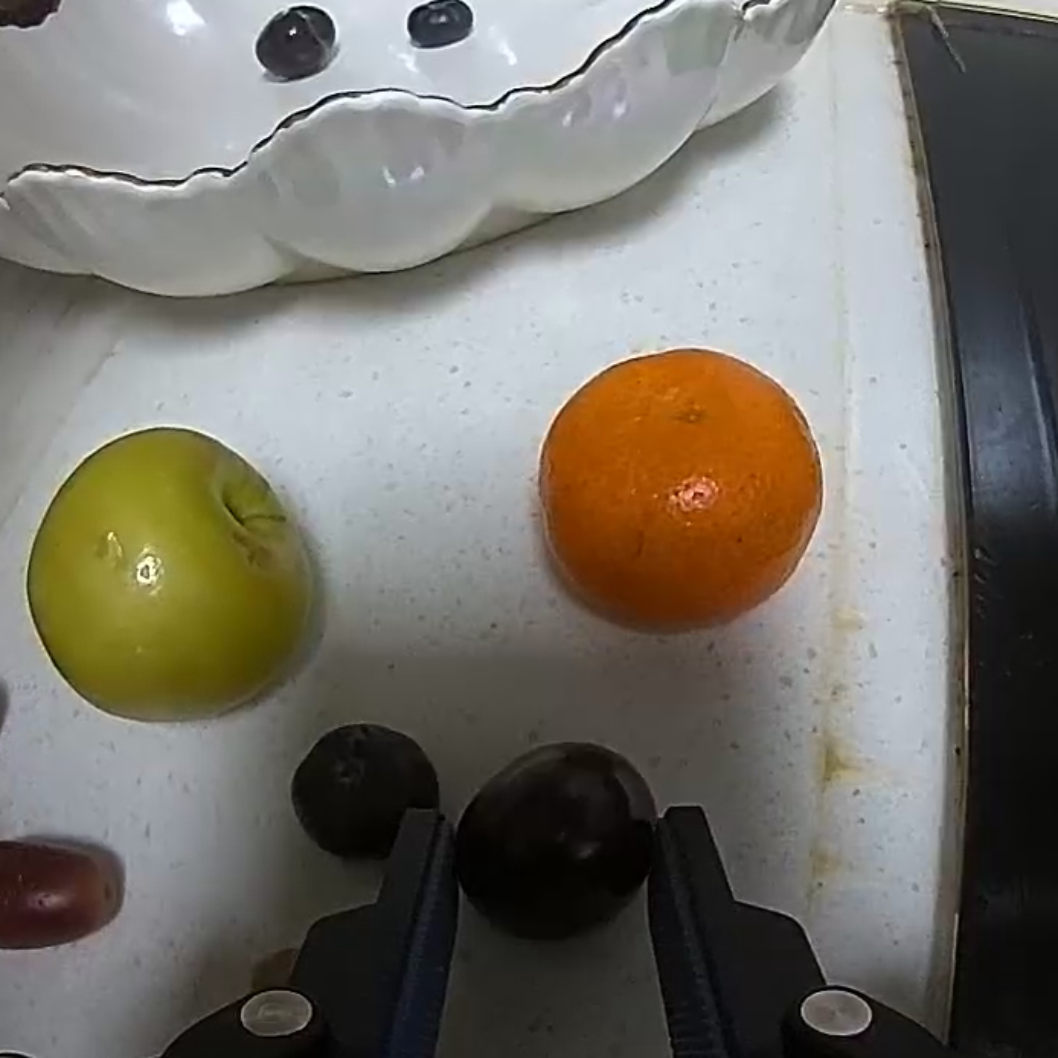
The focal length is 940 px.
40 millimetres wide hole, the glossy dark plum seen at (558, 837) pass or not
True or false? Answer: true
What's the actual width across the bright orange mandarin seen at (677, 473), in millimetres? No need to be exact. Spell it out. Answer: forty-three millimetres
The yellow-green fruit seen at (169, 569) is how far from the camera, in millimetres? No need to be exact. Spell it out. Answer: one hundred thirty millimetres
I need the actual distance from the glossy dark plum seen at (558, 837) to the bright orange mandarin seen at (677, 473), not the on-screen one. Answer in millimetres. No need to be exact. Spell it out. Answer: fifty-four millimetres
